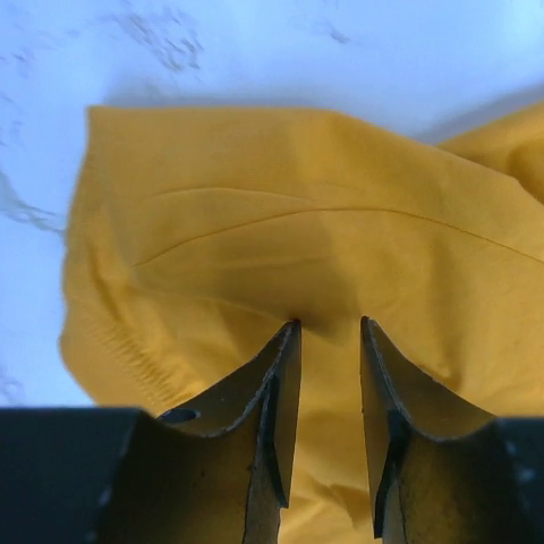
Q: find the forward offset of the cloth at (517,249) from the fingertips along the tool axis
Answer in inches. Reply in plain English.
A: Projected onto the approach axis, the distance from the fingertips to the cloth at (517,249) comes to 1.1 inches.
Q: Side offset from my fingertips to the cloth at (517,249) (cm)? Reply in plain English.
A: Measured left/right from the fingertips, the cloth at (517,249) sits 6.8 centimeters to the right.
